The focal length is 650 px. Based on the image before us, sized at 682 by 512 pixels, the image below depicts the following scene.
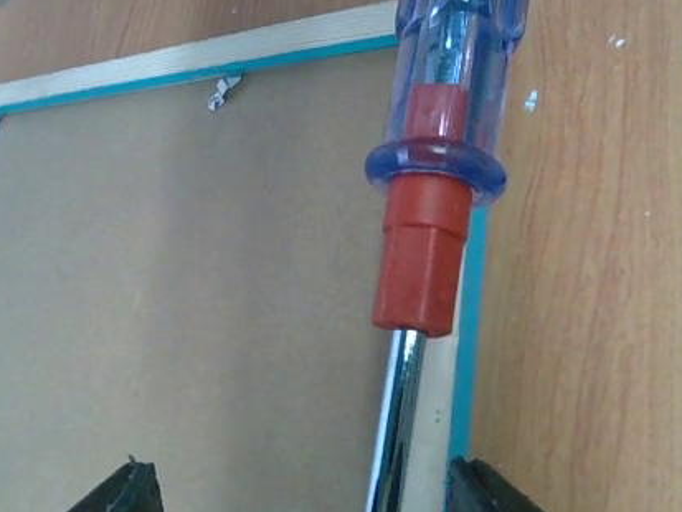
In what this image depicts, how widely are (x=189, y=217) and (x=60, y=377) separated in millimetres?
110

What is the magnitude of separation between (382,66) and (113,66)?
0.16m

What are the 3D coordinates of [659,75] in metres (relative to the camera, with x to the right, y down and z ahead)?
(0.103, -0.059, 0.217)

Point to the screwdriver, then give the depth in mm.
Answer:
(464, 17), 111 mm

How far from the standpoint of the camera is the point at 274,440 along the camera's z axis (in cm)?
25.5

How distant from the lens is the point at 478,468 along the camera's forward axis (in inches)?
3.43

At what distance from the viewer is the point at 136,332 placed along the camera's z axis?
30.3 centimetres

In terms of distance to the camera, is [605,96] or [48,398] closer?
[605,96]

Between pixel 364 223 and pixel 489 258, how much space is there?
0.05 m

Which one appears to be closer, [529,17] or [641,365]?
[641,365]

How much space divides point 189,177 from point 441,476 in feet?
0.58

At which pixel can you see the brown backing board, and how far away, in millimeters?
(136, 331), 303 millimeters

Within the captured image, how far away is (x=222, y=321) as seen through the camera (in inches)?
11.02

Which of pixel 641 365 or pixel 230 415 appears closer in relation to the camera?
pixel 641 365

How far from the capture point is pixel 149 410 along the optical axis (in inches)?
11.37

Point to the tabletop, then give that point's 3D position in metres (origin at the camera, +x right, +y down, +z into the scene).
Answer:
[664,281], at (0.098, 0.008, 0.203)

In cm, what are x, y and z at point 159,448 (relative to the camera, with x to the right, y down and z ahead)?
(-8.1, 8.6, 28.1)

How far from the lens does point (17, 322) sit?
34.7cm

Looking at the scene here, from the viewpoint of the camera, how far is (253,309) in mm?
274

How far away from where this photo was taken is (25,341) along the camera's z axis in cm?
34.1
